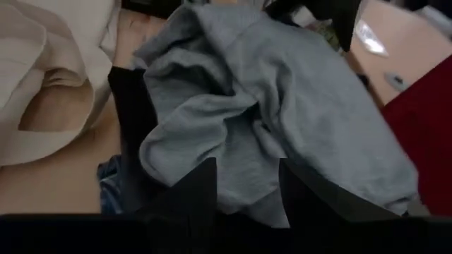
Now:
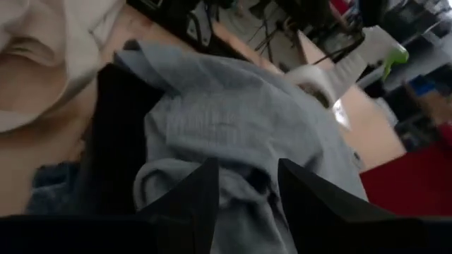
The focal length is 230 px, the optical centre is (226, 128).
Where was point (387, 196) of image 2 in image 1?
[433, 110]
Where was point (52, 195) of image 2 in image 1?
[112, 184]
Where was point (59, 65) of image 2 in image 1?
[84, 83]
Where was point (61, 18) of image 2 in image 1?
[73, 43]
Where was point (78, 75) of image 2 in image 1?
[100, 85]
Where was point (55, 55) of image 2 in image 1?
[79, 75]
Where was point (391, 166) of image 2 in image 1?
[432, 77]
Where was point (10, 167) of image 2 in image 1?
[78, 171]
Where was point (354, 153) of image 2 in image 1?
[395, 78]
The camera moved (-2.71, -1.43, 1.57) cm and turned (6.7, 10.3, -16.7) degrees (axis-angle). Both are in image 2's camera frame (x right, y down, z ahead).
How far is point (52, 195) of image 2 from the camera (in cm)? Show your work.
Match in image 1: (112, 184)
Lens distortion: small
With the camera's turn undone = (112, 184) rotated by (-6.7, -10.3, 16.7) degrees = (33, 174)
Parallax in y = 174 - 195 = -21 px
Pixels from centre = 174 - 128 = 46 px
Depth = (focal length · move down - pixels from centre · move ahead) / parallax = (230 · (-1.43) - 46 · 1.57) / (-21) = (-328.9 - 72.22) / (-21) = -401.12 / (-21) = 19.1 cm
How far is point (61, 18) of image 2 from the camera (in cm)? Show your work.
Match in image 1: (73, 43)
Lens distortion: small
With the camera's turn undone = (73, 43) rotated by (-6.7, -10.3, 16.7) degrees = (47, 14)
Parallax in x = 47 - 61 = -14 px
Pixels from centre = 47 - 226 = -179 px
Depth = (focal length · move right - pixels from centre · move ahead) / parallax = (230 · (-2.71) - (-179) · 1.57) / (-14) = (-623.3 - (-281.03)) / (-14) = -342.27 / (-14) = 24.4 cm
